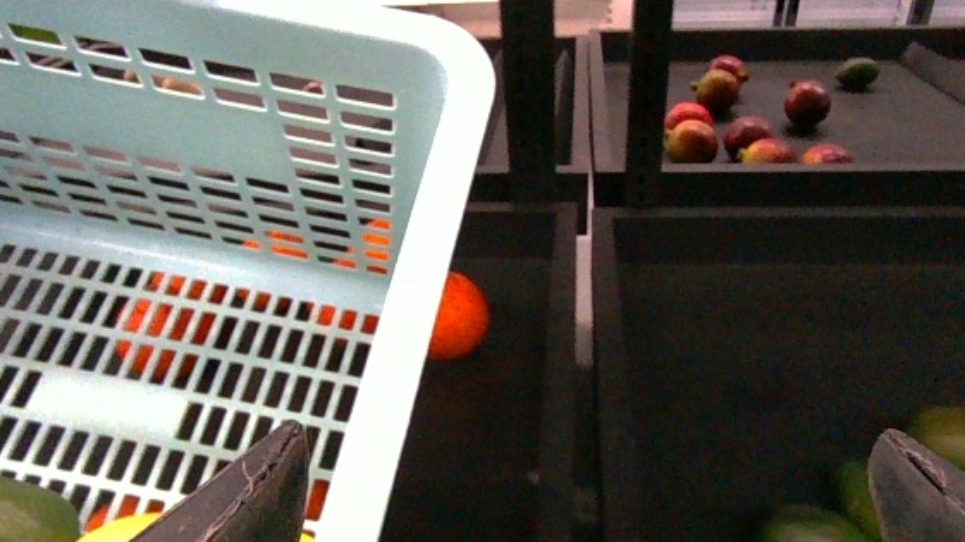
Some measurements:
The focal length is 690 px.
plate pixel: plate not visible
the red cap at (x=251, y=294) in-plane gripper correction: not found
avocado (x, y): (x=11, y=541)
